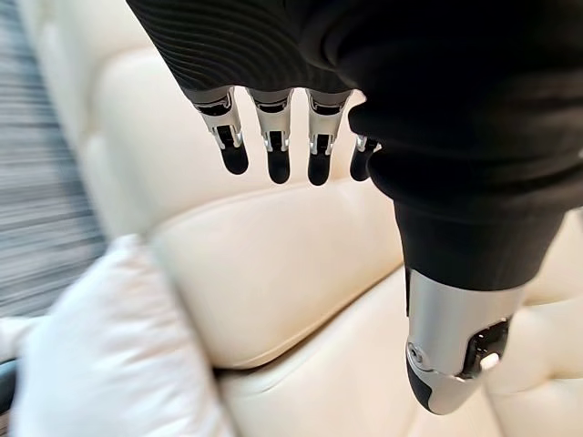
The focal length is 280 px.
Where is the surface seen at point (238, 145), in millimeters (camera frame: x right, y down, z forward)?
(-33, -50, 159)

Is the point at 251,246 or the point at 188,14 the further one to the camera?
the point at 251,246

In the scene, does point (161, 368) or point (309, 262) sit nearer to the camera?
point (161, 368)

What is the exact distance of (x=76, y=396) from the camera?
29.1 cm

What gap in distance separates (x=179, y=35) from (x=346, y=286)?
15.67 inches

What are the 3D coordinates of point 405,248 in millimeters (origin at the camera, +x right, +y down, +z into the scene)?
(26, 3, 69)

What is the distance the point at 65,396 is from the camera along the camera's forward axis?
0.298m

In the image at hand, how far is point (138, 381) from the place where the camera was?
0.274m

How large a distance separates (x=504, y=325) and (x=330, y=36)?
0.235ft

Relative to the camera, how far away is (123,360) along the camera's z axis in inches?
10.93

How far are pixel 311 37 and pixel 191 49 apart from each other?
0.037 metres

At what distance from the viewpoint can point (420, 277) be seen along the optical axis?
0.068 m

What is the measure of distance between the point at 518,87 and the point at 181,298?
0.355 m

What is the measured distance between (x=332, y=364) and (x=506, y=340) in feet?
1.159

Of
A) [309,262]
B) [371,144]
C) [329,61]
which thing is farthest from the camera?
[309,262]

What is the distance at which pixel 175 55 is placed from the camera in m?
0.079

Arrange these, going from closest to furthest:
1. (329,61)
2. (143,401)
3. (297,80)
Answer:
1. (329,61)
2. (297,80)
3. (143,401)

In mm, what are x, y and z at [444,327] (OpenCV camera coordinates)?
(35, 22, 69)

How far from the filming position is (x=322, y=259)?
407 millimetres

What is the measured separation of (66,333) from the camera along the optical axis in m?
0.300

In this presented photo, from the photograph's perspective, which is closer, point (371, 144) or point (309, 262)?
point (371, 144)

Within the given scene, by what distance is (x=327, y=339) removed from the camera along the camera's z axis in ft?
1.307

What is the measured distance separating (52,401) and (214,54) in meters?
0.409
